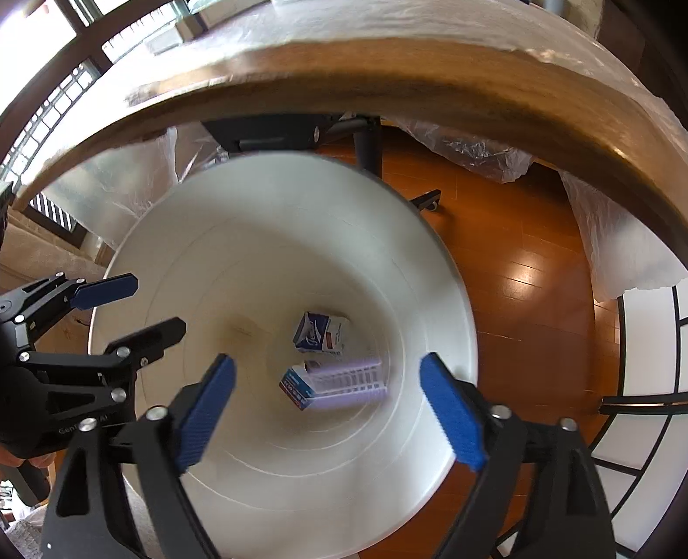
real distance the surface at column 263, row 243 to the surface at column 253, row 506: 9 in
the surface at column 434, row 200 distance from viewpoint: 36 in
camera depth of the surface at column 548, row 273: 33 in
